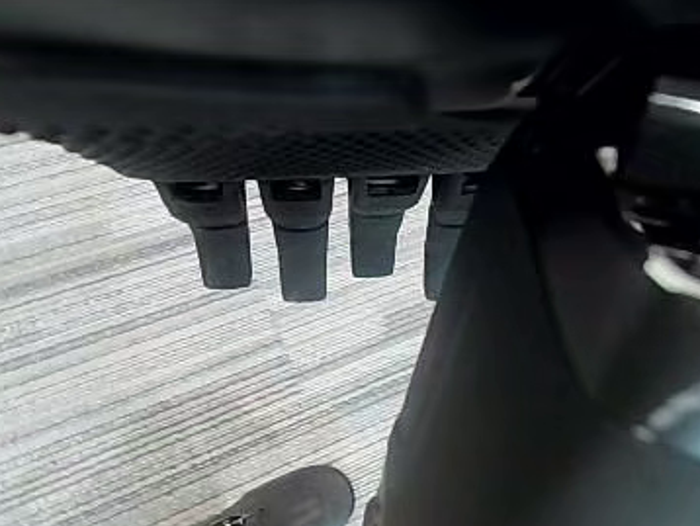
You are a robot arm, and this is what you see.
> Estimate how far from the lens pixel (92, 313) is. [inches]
21.3
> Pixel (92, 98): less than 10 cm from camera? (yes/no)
yes
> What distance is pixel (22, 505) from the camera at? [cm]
49.6
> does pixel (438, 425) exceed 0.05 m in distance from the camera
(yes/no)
yes
